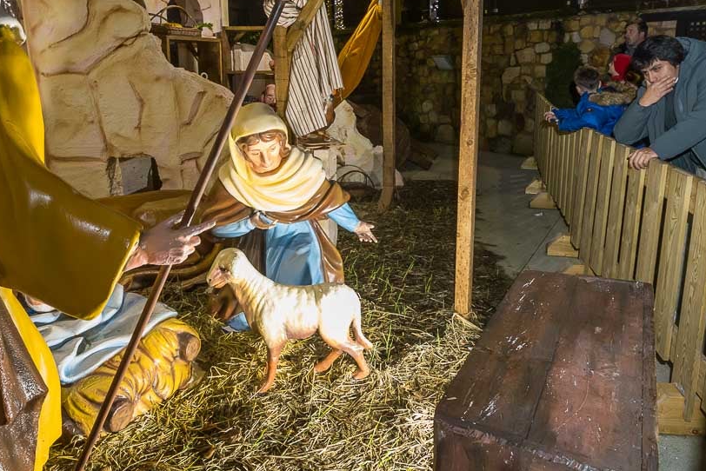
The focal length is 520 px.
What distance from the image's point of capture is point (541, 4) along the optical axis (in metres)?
12.3

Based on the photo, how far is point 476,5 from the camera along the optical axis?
11.5 ft

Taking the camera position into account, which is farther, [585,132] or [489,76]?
[489,76]

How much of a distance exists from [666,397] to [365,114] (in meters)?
7.16

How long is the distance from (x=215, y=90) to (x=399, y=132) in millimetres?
5231

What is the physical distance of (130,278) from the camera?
3.50 m

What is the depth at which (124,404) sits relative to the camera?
286cm

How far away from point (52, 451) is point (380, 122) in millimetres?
7626

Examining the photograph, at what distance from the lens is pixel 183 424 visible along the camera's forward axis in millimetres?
3082

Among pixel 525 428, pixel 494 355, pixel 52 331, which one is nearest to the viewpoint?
pixel 525 428

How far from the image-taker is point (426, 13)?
43.2ft

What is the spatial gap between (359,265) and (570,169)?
2768 mm

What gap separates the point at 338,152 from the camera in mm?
8176

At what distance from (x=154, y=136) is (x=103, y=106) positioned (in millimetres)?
498

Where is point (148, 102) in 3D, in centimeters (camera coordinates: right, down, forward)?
(-190, -126, 469)

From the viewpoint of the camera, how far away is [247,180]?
9.70 feet

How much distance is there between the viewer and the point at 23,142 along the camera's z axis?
4.31 ft

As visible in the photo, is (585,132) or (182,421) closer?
(182,421)

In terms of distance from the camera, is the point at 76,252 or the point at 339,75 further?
the point at 339,75

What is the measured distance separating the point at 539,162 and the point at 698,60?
577cm

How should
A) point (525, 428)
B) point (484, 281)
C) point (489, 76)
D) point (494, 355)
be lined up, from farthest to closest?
1. point (489, 76)
2. point (484, 281)
3. point (494, 355)
4. point (525, 428)

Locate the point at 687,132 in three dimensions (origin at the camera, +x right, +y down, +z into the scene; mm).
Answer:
(2348, -739, 3567)

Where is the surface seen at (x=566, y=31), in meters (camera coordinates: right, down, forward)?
(4.35, -4.19, 10.11)
